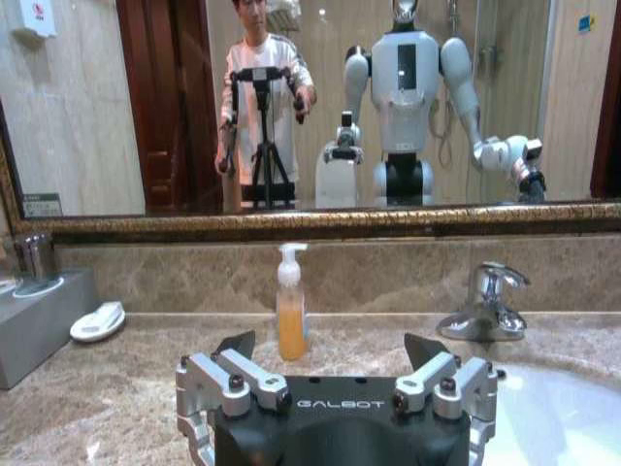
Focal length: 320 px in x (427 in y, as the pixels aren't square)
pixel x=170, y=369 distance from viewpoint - 22.3 inches
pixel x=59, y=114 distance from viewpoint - 38.1 inches
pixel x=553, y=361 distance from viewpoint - 21.6 inches
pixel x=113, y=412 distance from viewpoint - 19.1 inches
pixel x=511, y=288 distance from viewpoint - 25.7 inches
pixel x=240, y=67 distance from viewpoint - 56.1 inches
